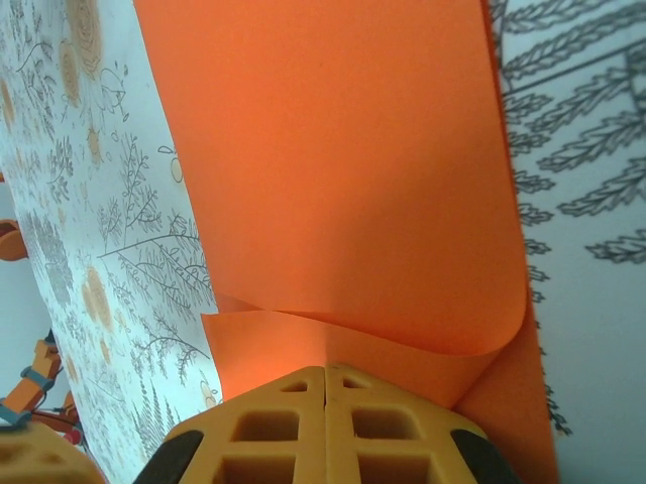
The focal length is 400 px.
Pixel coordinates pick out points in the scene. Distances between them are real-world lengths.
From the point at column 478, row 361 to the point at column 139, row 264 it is 16.2 cm.
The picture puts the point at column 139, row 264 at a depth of 18.2 cm.
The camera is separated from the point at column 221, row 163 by 10.7 cm.
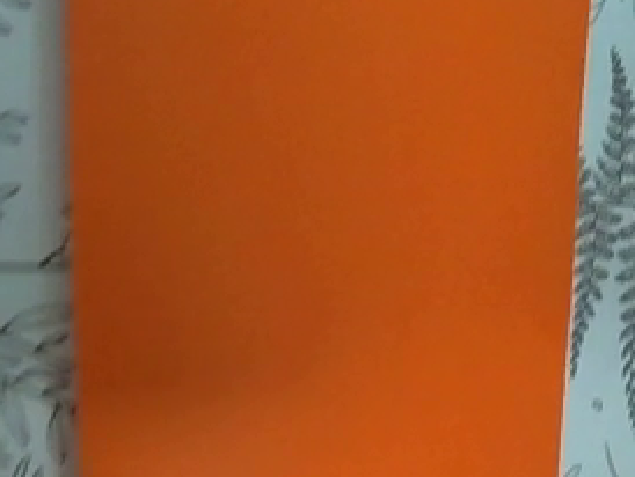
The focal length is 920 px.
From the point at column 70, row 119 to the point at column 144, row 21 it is 1.5 cm.
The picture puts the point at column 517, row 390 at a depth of 16.2 cm.
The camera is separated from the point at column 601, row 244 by 17.3 cm.
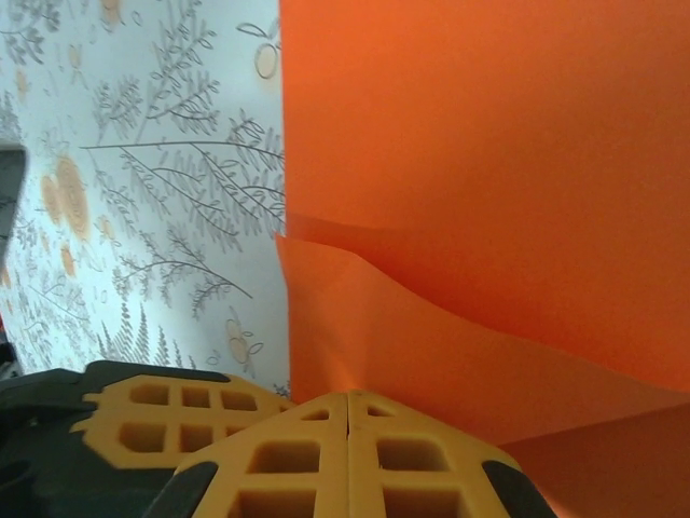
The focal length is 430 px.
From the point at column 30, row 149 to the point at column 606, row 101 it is 31.4 cm.
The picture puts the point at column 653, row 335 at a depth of 6.3 cm.
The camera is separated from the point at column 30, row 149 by 26.4 cm.
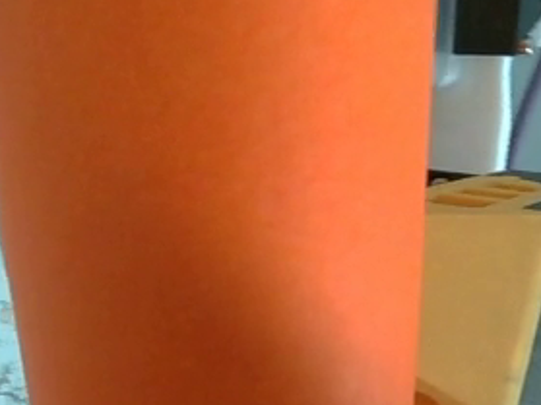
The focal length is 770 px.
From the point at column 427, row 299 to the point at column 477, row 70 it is 10.4 cm.
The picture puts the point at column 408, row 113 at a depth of 5.2 cm.
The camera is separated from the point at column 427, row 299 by 11.4 cm.
